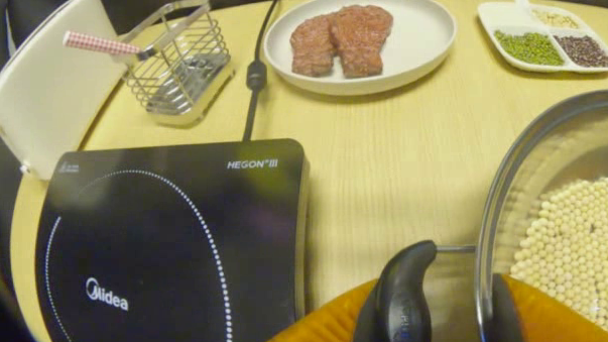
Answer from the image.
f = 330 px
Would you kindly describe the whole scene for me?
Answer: A light wood-look tabletop holds a cooktop, a small basket and a plate with two reddish-brown, meat-like pieces. On the right are a clear bowl of pale, round beans and a divided dish with small portions of beans or grains. Part of the gripper is visible at the bottom.
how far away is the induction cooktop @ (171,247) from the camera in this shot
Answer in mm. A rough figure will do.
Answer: Looks like 190 millimetres.
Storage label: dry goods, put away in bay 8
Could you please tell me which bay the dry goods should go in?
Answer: The dry goods should go in bay 8.
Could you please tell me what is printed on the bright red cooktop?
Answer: The cooktop is black; it says Midea.
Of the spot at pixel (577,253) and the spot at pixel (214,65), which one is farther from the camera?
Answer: The spot at pixel (214,65) is deeper.
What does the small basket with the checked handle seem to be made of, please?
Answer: The basket seems to be made of metal wire.
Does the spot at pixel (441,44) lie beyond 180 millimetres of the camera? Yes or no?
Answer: Yes
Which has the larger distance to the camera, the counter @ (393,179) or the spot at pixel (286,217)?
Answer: the counter @ (393,179)
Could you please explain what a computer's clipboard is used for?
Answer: It temporarily holds copied or cut content so that it can be pasted elsewhere.
